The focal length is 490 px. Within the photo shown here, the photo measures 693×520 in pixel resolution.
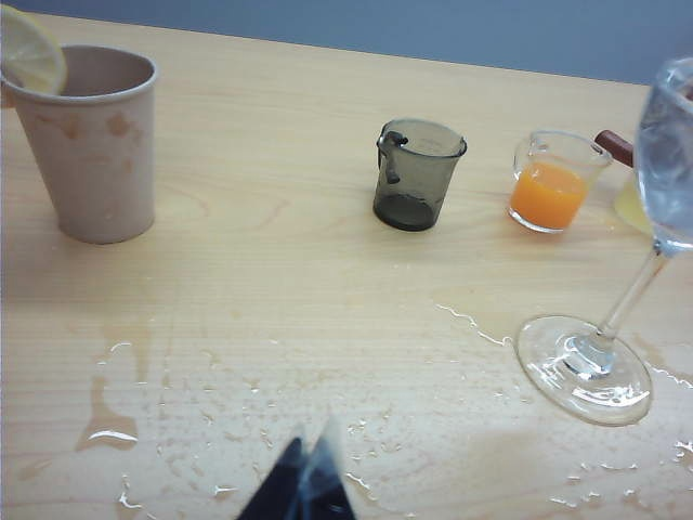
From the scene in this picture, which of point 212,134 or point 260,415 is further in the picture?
point 212,134

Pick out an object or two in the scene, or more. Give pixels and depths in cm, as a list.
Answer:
- beige cup (92, 142): 24.5 cm

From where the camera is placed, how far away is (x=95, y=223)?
280 mm

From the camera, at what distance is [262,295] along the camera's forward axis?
280 millimetres

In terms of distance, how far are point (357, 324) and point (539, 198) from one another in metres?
0.182

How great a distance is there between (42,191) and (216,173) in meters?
0.112

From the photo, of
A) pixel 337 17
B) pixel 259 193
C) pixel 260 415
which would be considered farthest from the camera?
pixel 337 17

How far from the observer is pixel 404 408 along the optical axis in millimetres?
237

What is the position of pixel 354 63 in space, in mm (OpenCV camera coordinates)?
(-1, -249, 619)

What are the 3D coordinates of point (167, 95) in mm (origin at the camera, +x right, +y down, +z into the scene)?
(-176, -154, 460)

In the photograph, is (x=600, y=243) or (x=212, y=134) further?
(x=212, y=134)

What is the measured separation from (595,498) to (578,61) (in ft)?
2.222

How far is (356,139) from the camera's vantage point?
0.453 meters

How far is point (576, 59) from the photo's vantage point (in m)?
0.717

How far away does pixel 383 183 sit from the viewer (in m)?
0.346

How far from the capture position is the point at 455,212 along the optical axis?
1.253 feet

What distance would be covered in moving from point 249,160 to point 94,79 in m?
0.132

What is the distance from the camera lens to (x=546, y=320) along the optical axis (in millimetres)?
300
